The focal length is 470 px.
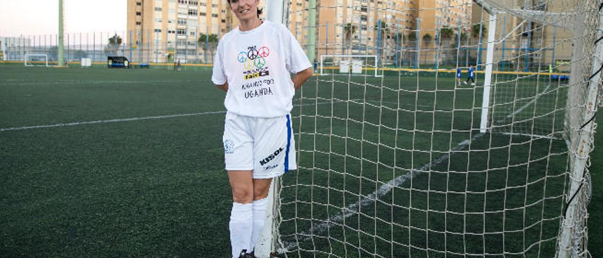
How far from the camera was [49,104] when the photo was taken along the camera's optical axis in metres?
10.5

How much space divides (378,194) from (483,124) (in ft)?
14.8

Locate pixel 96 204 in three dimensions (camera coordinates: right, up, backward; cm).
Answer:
(-165, -61, -382)

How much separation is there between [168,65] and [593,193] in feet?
160

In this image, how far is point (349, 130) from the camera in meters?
8.20

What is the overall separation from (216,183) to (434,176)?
7.47 feet

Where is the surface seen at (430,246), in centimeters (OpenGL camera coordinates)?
(87, -79, -320)

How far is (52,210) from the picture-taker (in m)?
3.63

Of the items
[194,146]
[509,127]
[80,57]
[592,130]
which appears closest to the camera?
[592,130]

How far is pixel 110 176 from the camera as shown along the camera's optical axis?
184 inches

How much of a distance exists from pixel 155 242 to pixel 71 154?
3073 mm

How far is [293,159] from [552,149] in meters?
5.69

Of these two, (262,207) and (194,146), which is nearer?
(262,207)

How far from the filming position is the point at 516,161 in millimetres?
6051

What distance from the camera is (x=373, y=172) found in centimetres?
516

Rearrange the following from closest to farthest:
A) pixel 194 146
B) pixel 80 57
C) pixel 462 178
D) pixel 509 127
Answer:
1. pixel 462 178
2. pixel 194 146
3. pixel 509 127
4. pixel 80 57

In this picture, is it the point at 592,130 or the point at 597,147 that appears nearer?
the point at 592,130

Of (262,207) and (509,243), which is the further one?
(509,243)

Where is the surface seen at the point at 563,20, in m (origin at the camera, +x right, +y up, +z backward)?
(3.08, 1.28, -5.59)

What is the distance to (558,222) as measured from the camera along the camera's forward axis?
373 centimetres

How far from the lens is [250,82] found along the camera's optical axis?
2568 millimetres

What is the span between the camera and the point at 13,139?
636 cm

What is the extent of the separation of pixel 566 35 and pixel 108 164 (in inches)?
346
